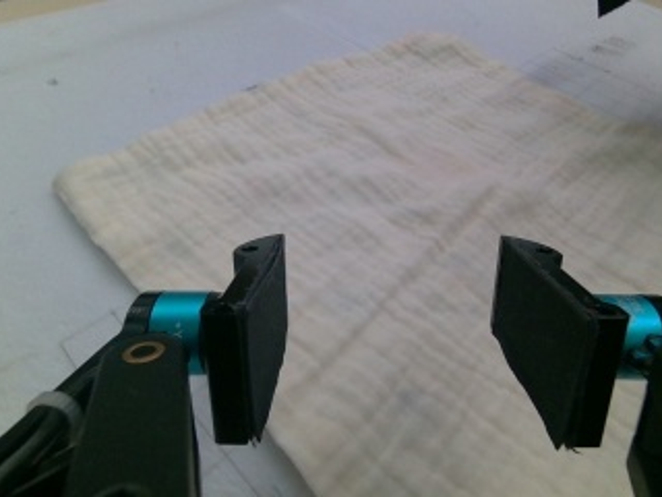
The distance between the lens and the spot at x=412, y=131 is 26.8cm.
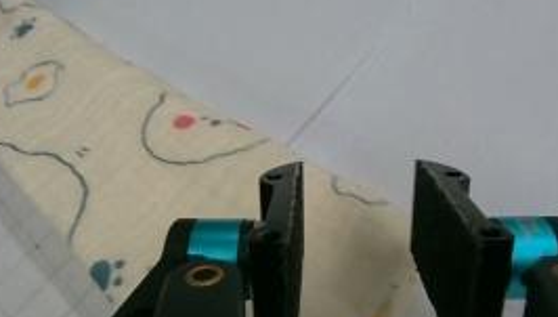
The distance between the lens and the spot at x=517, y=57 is 16.5cm.
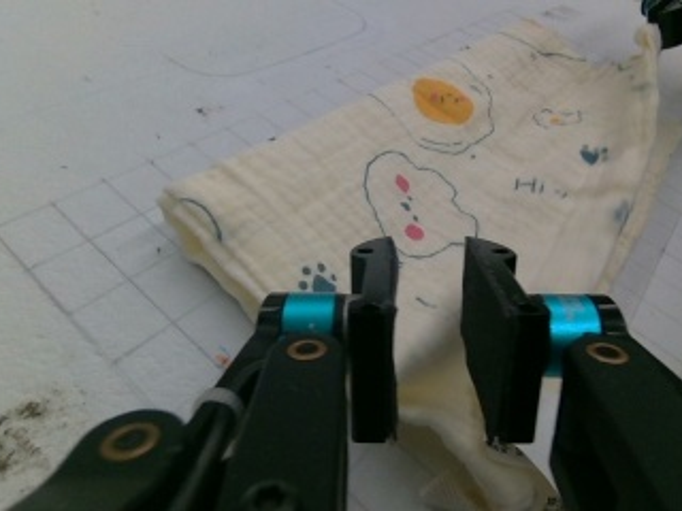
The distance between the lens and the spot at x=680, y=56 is 38.1cm.
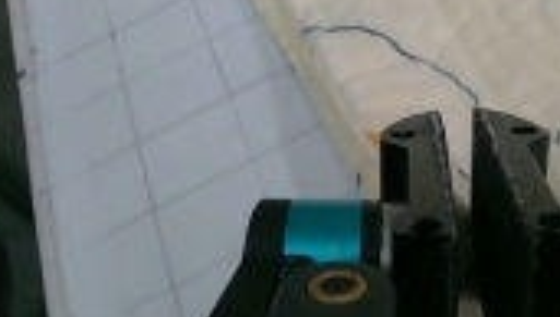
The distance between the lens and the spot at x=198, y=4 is 18.7cm.
